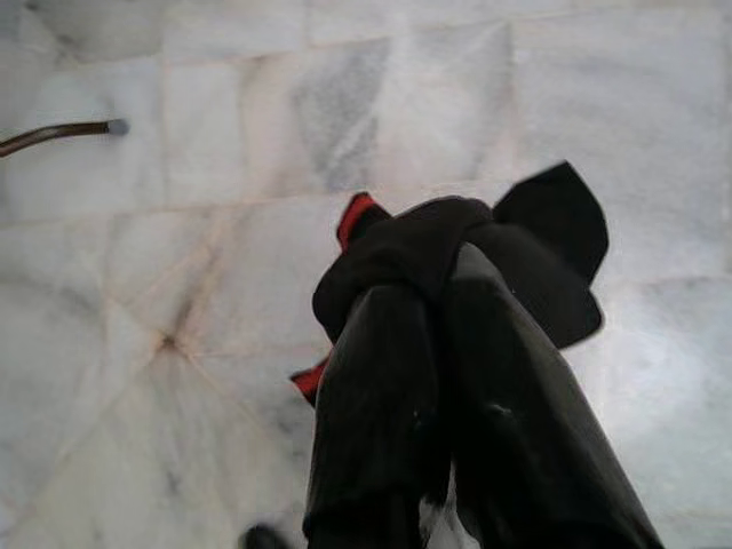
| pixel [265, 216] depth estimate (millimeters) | 717 |
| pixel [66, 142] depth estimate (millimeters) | 849 |
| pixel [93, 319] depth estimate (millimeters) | 784 |
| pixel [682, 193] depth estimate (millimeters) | 588 |
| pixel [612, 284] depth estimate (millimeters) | 591 |
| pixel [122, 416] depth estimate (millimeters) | 738 |
